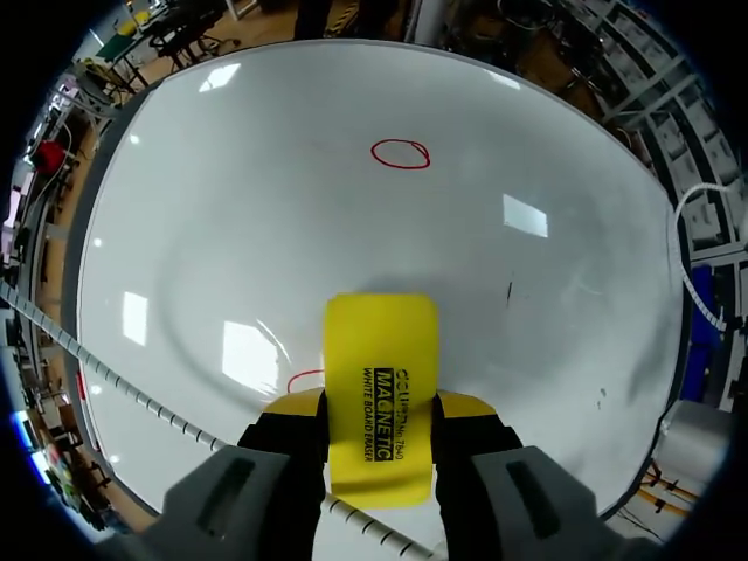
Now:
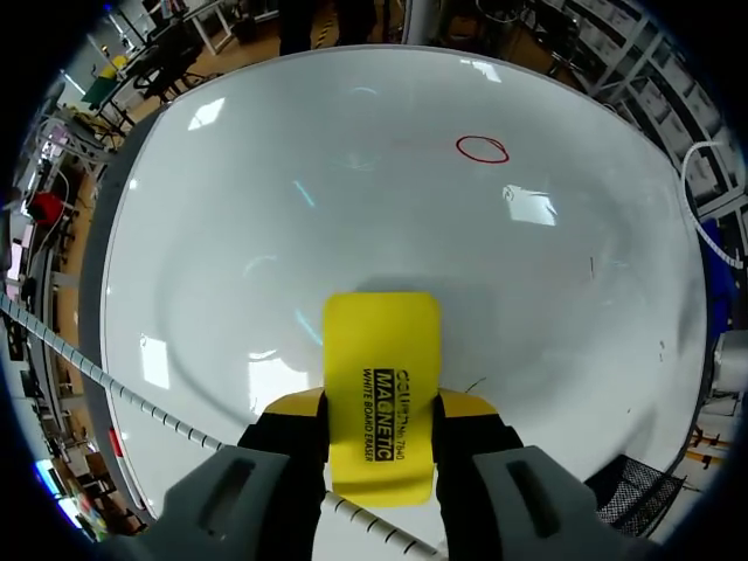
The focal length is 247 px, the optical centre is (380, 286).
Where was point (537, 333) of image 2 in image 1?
hidden
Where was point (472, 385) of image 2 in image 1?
hidden
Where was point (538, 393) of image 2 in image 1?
hidden
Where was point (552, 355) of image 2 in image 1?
hidden
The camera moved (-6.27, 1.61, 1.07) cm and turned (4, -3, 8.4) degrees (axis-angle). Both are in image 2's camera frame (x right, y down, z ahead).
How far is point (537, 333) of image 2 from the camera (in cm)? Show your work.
In image 1: hidden, so can't triangulate
Depth by eye ≈ 12.3 cm
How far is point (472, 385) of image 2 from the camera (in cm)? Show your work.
In image 1: hidden, so can't triangulate
Depth by eye ≈ 12.0 cm
